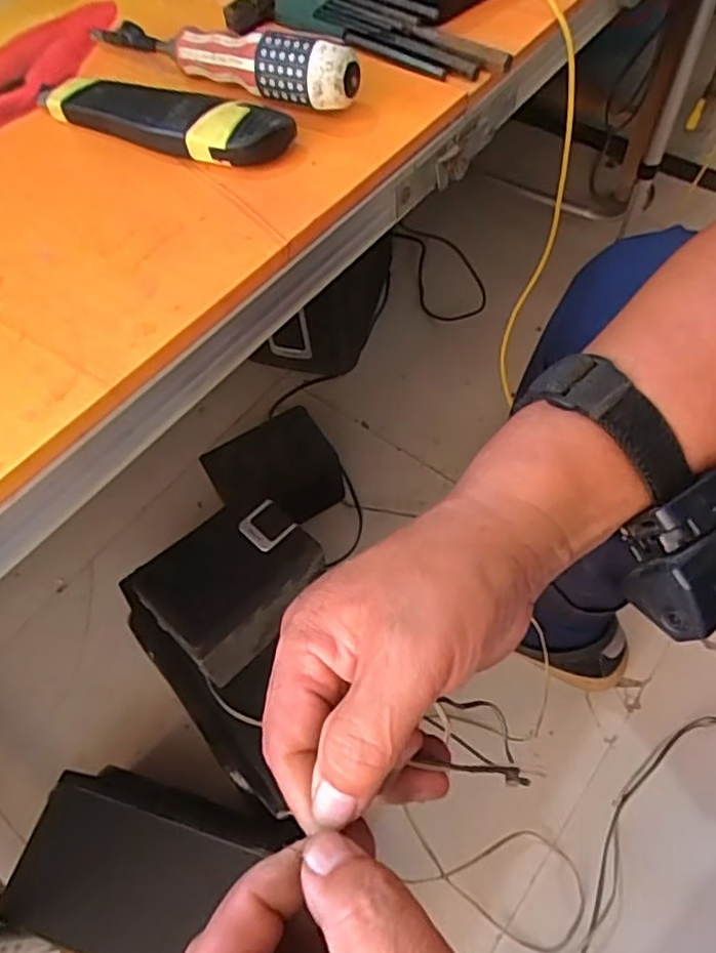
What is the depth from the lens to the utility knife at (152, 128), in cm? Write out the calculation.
Edge pixels: (39, 94), (290, 146)
Physical size across the line of sight ~ 13.4 cm
Apparent size = sqrt((290 - 39)**2 + (146 - 94)**2) = 256 px
Focal length ~ 660 px
Depth = focal length * physical size / apparent size = 660 * 13.4 / 256 = 34.5 cm
